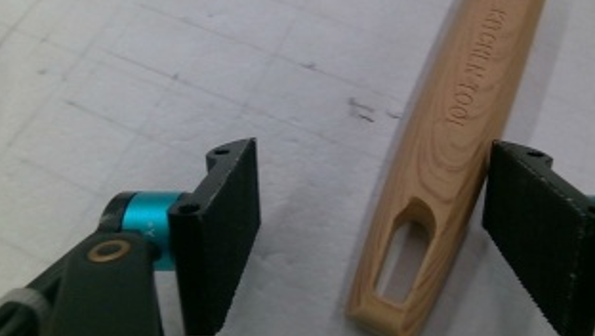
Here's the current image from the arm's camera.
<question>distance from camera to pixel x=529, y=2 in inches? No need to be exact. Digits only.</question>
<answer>4</answer>
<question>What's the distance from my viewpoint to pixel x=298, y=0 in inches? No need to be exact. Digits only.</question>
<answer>5</answer>
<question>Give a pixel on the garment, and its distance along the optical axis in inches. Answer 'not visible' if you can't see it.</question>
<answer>not visible</answer>
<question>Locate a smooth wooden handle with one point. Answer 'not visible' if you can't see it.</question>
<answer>x=458, y=125</answer>
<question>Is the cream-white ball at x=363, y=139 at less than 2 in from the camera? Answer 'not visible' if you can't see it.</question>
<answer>not visible</answer>
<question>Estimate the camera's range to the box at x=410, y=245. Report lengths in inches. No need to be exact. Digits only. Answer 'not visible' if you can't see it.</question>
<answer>not visible</answer>
